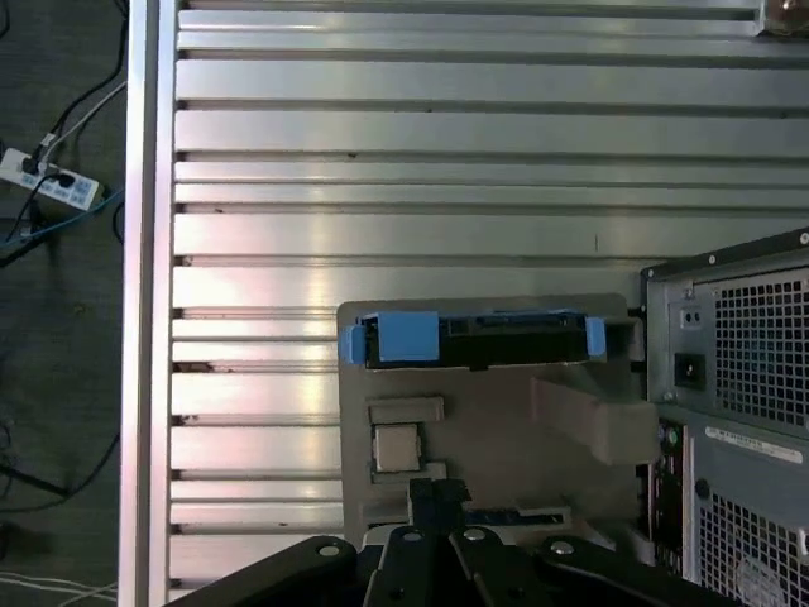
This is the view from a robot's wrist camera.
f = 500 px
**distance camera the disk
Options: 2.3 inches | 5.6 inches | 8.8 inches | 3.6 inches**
8.8 inches

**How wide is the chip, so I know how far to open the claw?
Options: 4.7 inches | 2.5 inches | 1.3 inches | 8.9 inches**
1.3 inches

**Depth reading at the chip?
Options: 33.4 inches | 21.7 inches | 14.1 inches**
14.1 inches

